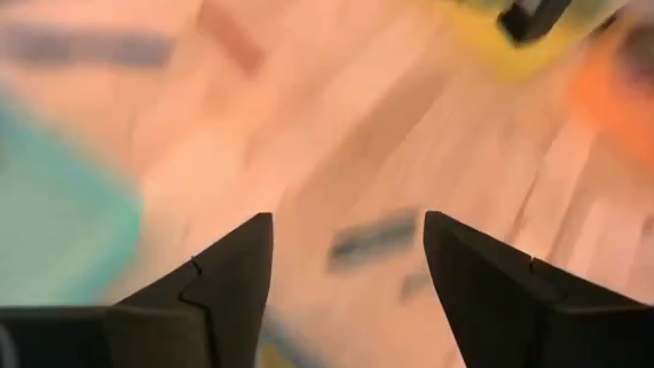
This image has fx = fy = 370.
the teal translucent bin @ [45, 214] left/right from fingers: left: 20.5 cm
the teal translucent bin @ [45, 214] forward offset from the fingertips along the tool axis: 13.8 cm
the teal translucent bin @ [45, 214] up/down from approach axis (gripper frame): down: 6.7 cm
